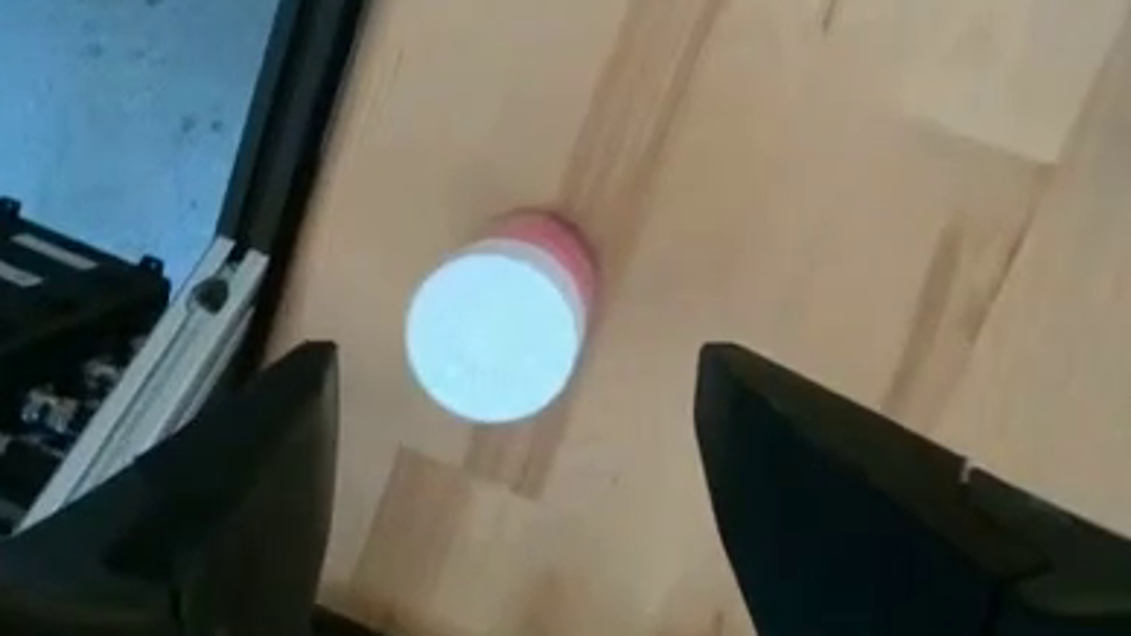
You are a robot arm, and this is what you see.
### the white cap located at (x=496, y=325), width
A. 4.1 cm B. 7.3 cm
A

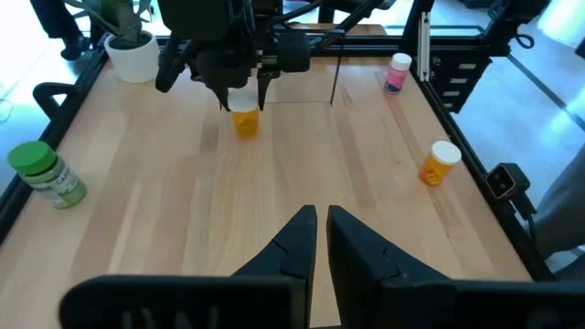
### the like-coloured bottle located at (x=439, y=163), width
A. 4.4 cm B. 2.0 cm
A

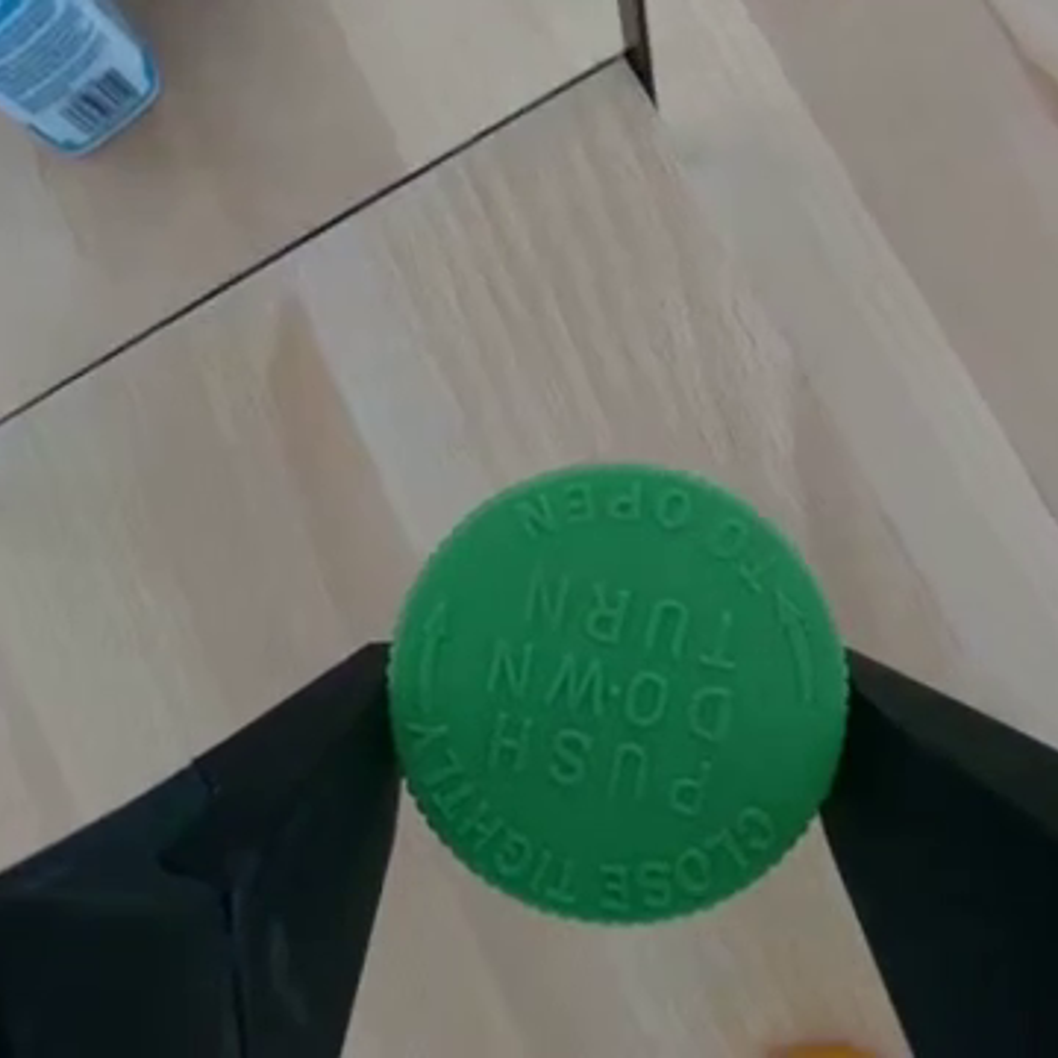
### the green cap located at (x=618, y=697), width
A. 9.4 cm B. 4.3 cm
B

